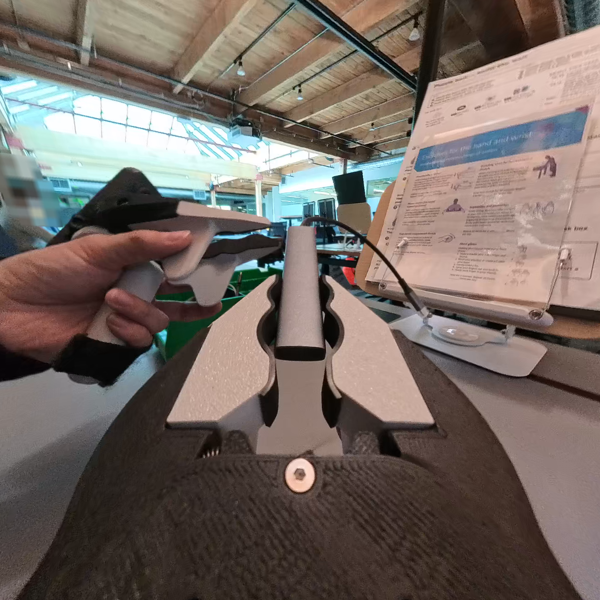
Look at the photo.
What is the depth value of the surface at (247,15)? Use a full sentence.
Answer:
The surface at (247,15) lies at roughly 3.15 metres from the camera.
What distance separates the surface at (429,335) from the camera? Use a full sentence.
Answer:
Measured from the camera, the surface at (429,335) is 0.47 metres away.
depth of the surface at (31,34)
Use a full sentence.
Answer:
The photo places the surface at (31,34) at a depth of 2.90 metres.
What depth would a depth sensor at the camera report for the surface at (153,27)? Use a full sentence.
Answer:
The surface at (153,27) has a depth from the camera of 3.34 metres.
Let me know the depth of the surface at (169,261). Use a full sentence.
Answer:
The estimated depth of the surface at (169,261) from the camera is 0.17 metres.
